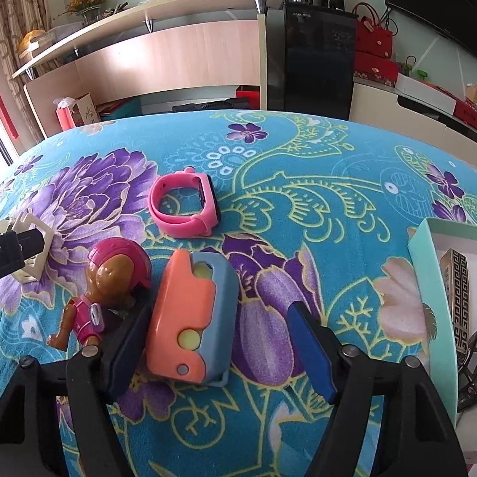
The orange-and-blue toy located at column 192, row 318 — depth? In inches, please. Close to 4.1in.
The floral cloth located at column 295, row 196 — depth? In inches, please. Close to 6.7in.
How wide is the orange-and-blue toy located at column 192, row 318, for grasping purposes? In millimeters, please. It measures about 41mm.
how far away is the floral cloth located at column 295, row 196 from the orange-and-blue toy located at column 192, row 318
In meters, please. Close to 0.120m.
